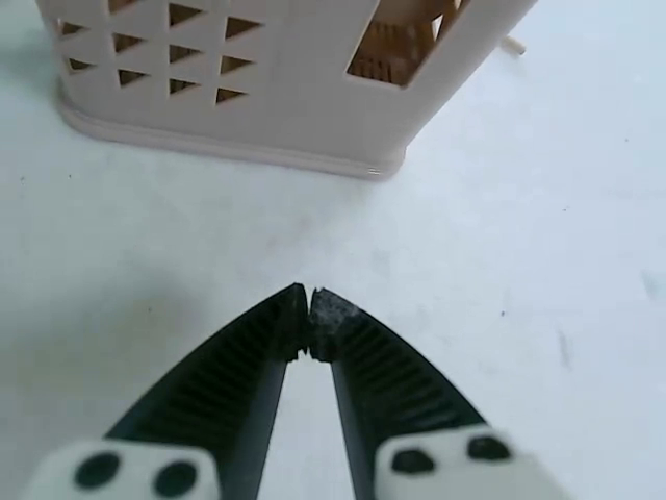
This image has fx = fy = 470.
**How far back from the lens is pixel (146,434) (centimetres)? Reply in plain English.**
Pixel (146,434) has a depth from the camera of 8 cm.

**What distance separates pixel (419,94) from the camera (centimetres)? Reply in plain English.**
From where the picture was taken, pixel (419,94) is about 17 cm away.

**In this image, is pixel (626,401) over 9 cm away from the camera? True or false?**
true

**Depth of pixel (498,340) from the viewer (centimetres)? Reply in plain English.**
The camera is separated from pixel (498,340) by 21 cm.

**Going by depth from the camera, is pixel (211,148) the nearer one relative to pixel (593,186)? True or false?**
true

